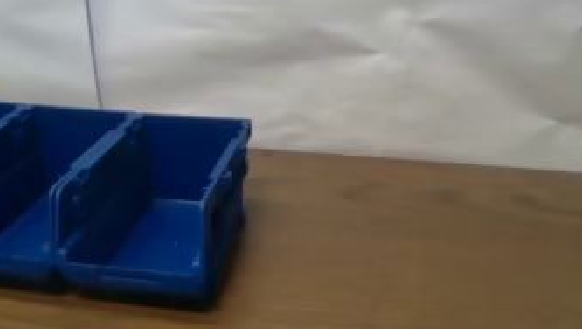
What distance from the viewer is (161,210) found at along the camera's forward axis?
0.492 meters

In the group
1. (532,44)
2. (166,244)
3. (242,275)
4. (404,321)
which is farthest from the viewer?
(532,44)

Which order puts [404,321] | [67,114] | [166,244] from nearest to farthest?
1. [404,321]
2. [166,244]
3. [67,114]

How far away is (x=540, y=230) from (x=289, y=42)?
0.291 meters

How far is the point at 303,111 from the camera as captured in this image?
60.2 cm

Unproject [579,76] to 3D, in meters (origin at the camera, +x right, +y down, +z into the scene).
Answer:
(0.275, -0.083, 0.559)

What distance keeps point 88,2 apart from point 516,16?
0.410 m

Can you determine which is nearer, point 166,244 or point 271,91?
point 166,244

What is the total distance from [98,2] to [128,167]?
21.4 cm

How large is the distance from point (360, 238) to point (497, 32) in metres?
0.242

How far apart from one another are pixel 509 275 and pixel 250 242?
0.201 meters

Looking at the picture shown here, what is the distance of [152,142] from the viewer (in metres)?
0.488

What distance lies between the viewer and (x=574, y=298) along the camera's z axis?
406 mm

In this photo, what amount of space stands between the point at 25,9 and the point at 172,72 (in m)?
0.158

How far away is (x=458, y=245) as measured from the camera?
466 millimetres

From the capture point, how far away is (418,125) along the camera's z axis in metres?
0.594

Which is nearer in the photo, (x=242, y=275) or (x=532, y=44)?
(x=242, y=275)

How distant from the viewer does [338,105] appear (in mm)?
596

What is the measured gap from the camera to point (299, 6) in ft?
1.839

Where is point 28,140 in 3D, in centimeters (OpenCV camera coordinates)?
(-22.2, -1.9, 48.6)

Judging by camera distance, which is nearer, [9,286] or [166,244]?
[9,286]

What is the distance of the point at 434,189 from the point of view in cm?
55.4

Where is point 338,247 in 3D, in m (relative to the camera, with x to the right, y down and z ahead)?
(0.038, 0.067, 0.457)
